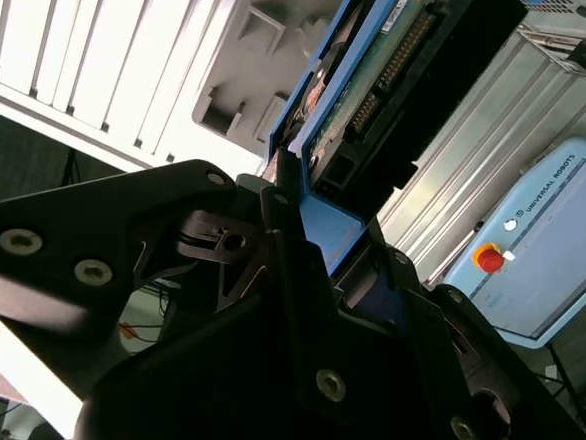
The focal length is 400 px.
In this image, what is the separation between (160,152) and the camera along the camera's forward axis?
0.470 m

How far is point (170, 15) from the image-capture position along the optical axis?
1.304 feet

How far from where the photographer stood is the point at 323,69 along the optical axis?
0.677 feet

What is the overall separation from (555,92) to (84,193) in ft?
1.703

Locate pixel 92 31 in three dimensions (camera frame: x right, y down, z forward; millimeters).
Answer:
(-206, -193, 402)

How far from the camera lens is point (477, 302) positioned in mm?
555

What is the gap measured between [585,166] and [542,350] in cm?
175.2

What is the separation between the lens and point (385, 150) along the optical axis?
129 mm

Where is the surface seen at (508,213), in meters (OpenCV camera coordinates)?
(0.263, -0.008, 0.480)

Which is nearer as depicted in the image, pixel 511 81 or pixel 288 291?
pixel 288 291

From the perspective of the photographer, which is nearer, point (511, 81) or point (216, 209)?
point (216, 209)

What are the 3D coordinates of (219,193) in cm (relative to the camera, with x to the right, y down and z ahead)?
(-1.9, -0.7, 10.4)

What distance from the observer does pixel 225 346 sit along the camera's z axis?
7.0 centimetres

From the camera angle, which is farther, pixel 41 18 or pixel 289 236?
pixel 41 18

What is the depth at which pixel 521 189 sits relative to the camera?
0.464m

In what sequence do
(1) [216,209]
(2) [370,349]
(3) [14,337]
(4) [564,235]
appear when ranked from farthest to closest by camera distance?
(4) [564,235], (1) [216,209], (2) [370,349], (3) [14,337]

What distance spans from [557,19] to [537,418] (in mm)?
335

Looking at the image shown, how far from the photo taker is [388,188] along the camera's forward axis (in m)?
0.134

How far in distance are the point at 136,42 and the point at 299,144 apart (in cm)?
32.9

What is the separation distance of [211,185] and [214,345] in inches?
1.86

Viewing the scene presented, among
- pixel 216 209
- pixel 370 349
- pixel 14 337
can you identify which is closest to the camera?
pixel 14 337

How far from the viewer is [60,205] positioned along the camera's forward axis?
78 millimetres

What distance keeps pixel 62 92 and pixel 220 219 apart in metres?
0.426
